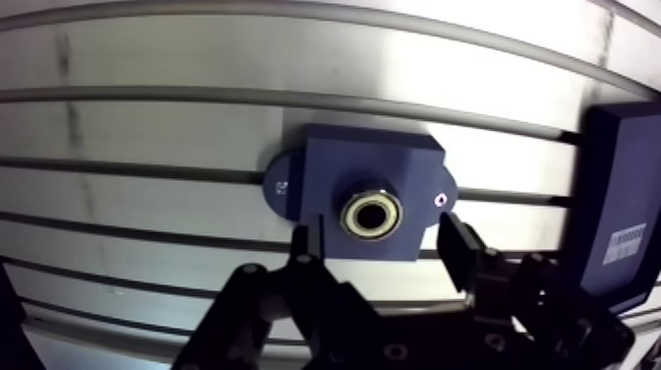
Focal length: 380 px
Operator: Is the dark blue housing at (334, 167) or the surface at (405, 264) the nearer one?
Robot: the dark blue housing at (334, 167)
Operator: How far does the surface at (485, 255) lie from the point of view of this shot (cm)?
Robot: ~13.1 centimeters
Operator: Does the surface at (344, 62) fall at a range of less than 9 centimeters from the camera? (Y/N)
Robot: N
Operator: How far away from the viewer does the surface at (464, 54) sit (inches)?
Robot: ~7.6 inches
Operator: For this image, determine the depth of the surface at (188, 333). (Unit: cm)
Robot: ~29.2 centimeters
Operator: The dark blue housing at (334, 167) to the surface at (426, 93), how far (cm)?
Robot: ~6.8 centimeters
